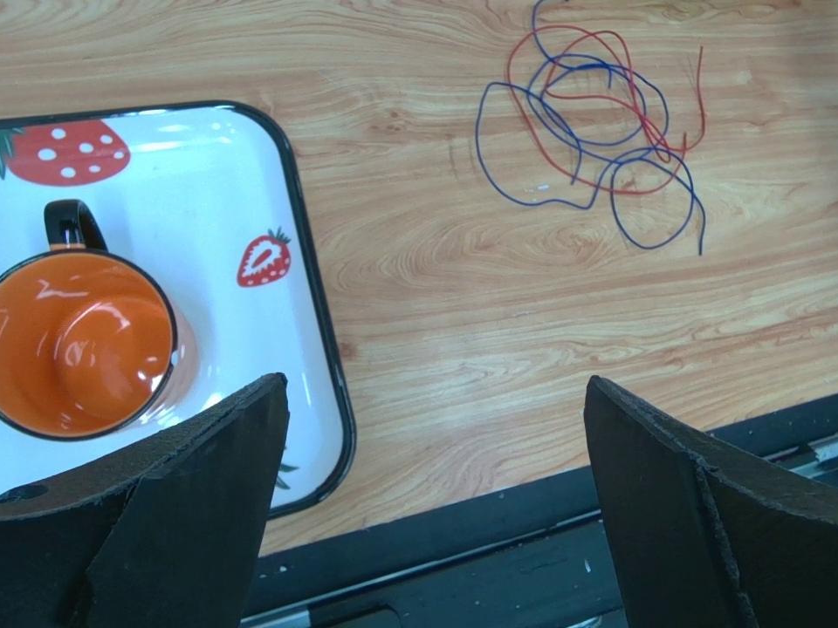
If the camera had to face away from the printed strawberry at pixel (65, 153), which way would it rotate, right or left? Return JSON. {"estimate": "right"}
Would the part of the strawberry-print tray at pixel (181, 171) survive a crop that discards the left half of the image? Return JSON. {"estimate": "no"}
